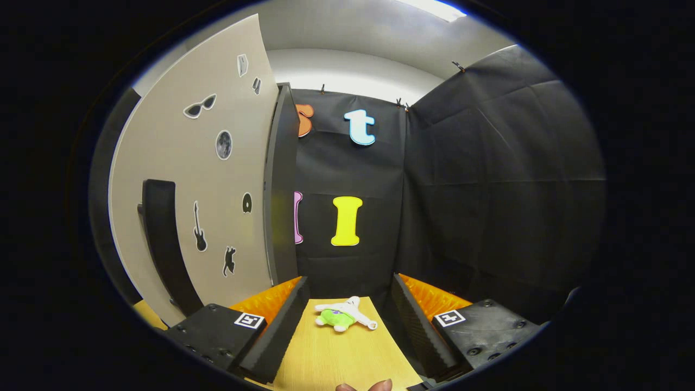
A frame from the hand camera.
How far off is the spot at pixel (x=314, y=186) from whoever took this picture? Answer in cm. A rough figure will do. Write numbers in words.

Ninety centimetres.

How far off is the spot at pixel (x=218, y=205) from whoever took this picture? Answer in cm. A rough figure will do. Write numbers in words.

Eighteen centimetres.

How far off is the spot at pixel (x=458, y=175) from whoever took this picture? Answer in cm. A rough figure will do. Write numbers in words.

Sixty-five centimetres.

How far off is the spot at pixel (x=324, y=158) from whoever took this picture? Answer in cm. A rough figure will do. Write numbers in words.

Ninety-one centimetres.

